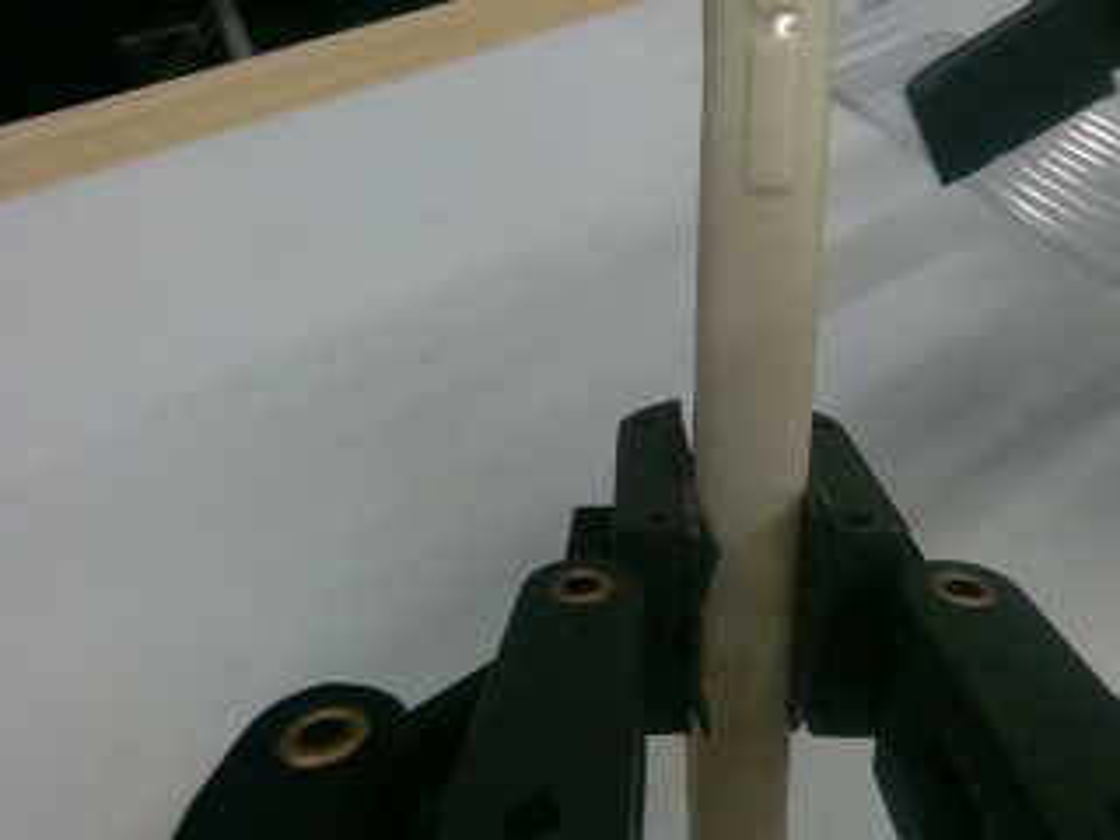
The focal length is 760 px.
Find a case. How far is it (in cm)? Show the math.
Position in the image: (764, 264)
Endpoints: (693, 417), (811, 421)
Span in the image = sqrt((811 - 693)^2 + (421 - 417)^2) = 118 px
True span ≈ 1.3 cm
Distance from the camera = focal length * true span / span in the image = 760 * 1.3 / 118 = 8.4 cm
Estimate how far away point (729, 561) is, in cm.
8.6
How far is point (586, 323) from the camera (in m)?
0.258
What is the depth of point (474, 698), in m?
0.069
